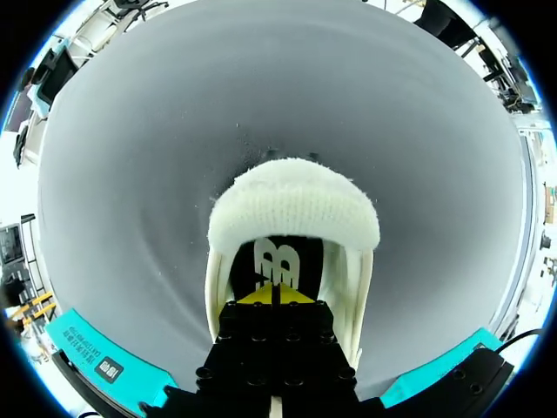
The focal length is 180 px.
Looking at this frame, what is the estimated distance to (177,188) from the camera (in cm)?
15.0

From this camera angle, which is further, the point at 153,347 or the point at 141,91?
the point at 153,347

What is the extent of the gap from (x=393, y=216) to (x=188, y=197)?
18.9 centimetres

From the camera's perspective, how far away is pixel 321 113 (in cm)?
14.1

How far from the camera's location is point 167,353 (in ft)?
0.575

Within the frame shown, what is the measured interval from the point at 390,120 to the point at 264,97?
12.3cm

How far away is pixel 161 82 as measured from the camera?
0.140 metres

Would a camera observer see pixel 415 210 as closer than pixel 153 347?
Yes

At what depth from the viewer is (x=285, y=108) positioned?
0.464 ft

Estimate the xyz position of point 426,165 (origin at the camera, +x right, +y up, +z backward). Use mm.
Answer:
(158, 51, -141)

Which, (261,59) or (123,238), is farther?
(123,238)

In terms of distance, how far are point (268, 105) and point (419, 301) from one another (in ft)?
0.905

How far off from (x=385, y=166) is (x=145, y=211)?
0.237 m

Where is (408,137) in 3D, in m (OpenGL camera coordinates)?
(0.134, 0.077, -0.140)

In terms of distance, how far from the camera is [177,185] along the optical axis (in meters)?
0.150

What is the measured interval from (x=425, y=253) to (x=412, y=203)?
0.062 meters

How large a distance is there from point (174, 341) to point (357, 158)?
300 millimetres

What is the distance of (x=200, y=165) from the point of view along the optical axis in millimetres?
148

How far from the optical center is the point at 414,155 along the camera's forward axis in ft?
0.463

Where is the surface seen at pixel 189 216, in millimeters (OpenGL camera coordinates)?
(-79, -3, -152)

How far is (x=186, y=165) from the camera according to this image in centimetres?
14.8
